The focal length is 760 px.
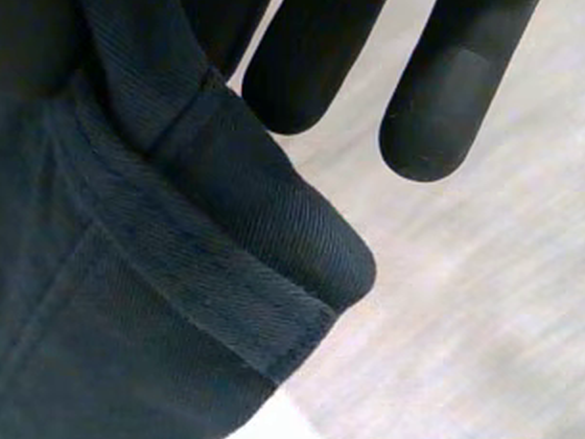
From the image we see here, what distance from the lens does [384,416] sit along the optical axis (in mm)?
601

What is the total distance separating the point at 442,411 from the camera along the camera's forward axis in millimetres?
590

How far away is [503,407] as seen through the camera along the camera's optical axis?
1.901 ft

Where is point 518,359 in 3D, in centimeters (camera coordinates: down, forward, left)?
(9.9, 57.5, -15.9)

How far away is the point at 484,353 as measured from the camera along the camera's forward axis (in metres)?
0.581

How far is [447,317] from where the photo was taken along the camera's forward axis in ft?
1.923

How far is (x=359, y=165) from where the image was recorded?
1.967ft

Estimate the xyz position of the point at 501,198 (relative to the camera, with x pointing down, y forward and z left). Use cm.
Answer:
(-1.6, 57.2, -14.9)

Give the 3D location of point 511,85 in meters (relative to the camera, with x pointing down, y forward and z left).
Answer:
(-0.099, 0.568, -0.157)

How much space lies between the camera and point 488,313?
0.578 meters

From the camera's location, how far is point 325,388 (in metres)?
0.611

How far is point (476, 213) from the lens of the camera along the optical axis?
22.72 inches
